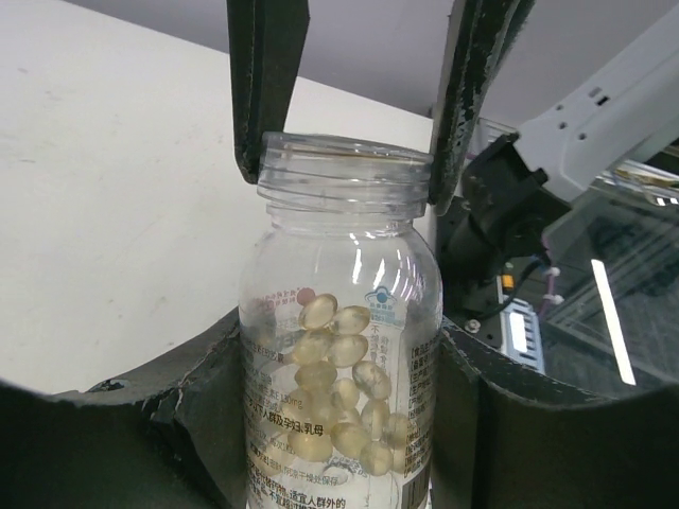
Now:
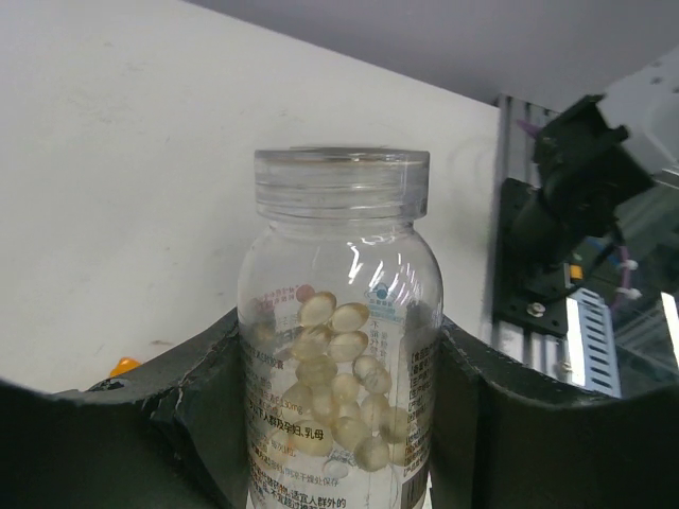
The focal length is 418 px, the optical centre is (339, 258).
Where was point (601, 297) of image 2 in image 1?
[529, 305]
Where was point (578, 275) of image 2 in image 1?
[510, 283]
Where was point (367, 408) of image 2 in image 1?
moved
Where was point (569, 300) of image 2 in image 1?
[502, 314]
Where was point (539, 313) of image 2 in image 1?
[475, 329]
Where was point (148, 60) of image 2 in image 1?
[69, 88]
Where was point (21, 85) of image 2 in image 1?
out of view
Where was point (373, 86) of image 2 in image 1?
[310, 103]
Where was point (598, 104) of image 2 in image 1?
[515, 144]
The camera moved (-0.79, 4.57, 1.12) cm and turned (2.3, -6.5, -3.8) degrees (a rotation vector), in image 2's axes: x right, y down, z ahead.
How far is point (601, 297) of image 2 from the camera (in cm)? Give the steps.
Same point in image 1: (529, 305)
Lens distortion: small
Corrected for the turn = (529, 305) rotated by (-2.3, 6.5, 3.8) degrees = (587, 341)
Shift in y = 341 − 297 = 44 px
Pixels from centre = 341 − 258 = 83 px
Depth = (focal length × move down − pixels from centre × move ahead) ÷ shift = (418 × 4.57 − 83 × 1.12) ÷ 44 = (1910.26 − 92.96) ÷ 44 = 1817.3 ÷ 44 = 41.3 cm
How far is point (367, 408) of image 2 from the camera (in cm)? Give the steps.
Same point in image 1: it moved, so can't triangulate
Depth ≈ 8.8 cm
